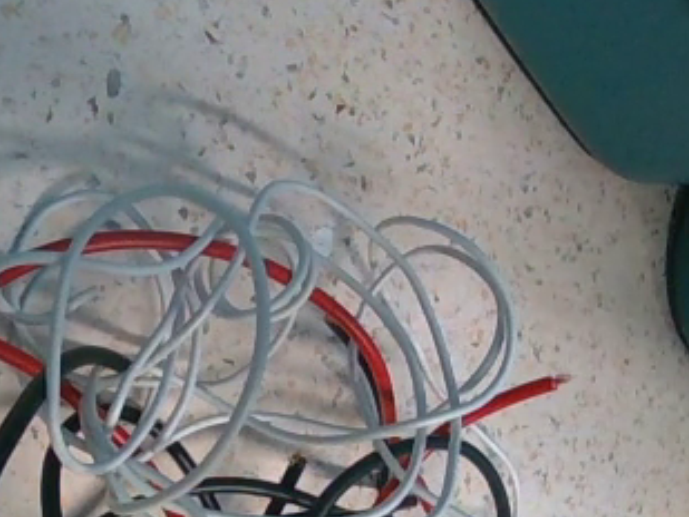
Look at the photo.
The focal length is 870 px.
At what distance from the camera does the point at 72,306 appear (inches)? The point at 72,306 sits 5.8 in from the camera.
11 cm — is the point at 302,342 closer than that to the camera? no
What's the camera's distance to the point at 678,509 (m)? From the viewpoint of this photo, the point at 678,509 is 0.333 m away.
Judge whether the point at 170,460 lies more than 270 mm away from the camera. no
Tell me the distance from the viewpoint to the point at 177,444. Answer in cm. In this image, the depth of the point at 177,444 is roughly 17.2 cm.
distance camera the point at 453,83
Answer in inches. Along the camera's viewing axis, the point at 453,83 is 9.4 in out.
